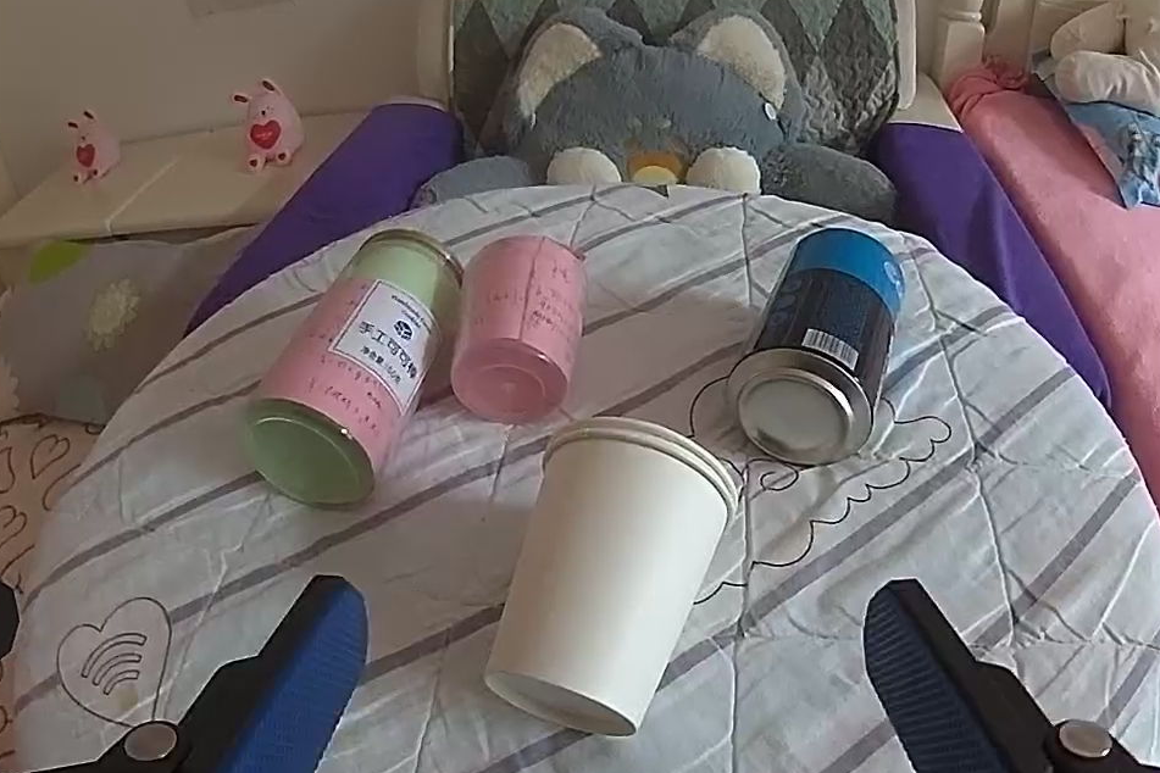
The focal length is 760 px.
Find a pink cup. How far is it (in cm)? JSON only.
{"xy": [520, 331], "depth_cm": 32.7}
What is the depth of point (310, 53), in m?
1.265
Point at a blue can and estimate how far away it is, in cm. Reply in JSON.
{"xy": [805, 385], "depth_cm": 29.6}
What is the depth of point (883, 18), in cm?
95.2
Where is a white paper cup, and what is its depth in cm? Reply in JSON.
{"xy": [636, 506], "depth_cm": 24.1}
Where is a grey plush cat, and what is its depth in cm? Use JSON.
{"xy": [595, 105], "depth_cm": 93.1}
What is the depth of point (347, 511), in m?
0.318
